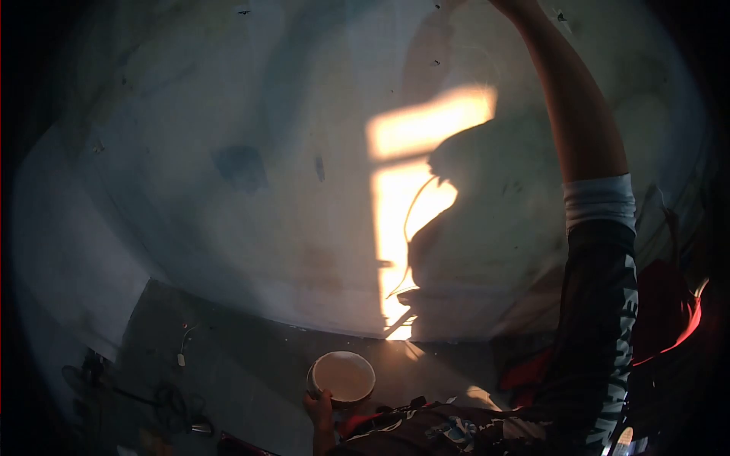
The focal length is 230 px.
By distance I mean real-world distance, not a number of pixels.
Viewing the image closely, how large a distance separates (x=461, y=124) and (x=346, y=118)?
256 mm

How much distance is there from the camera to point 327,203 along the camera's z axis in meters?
0.672

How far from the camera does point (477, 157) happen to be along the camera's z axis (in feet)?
1.643

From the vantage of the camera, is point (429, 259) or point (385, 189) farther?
point (429, 259)

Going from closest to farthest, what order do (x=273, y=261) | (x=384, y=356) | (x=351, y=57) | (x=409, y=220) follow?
1. (x=351, y=57)
2. (x=409, y=220)
3. (x=273, y=261)
4. (x=384, y=356)

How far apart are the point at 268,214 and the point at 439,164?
55.4cm

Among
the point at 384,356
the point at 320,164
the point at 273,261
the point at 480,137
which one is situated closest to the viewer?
the point at 480,137

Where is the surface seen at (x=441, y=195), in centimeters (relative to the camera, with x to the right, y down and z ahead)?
(19.3, -9.2, 59.3)

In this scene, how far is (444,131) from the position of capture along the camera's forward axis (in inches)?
18.36

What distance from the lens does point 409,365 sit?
133.8 centimetres

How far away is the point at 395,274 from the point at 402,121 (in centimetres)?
58.3

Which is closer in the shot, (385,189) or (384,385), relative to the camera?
(385,189)

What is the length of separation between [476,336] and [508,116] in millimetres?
1310

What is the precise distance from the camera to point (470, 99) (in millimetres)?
400

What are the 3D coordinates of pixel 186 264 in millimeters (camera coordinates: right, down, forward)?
(-1075, 202, 1060)

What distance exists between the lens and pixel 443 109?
43.2 cm

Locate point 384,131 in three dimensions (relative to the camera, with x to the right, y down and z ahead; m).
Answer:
(0.037, -0.222, 0.492)

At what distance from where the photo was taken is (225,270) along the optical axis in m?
1.039

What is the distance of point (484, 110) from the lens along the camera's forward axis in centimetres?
40.9

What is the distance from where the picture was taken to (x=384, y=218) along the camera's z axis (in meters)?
0.688

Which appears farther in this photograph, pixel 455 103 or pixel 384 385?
pixel 384 385

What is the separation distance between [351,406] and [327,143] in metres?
0.673

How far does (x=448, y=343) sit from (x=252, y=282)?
1280 mm
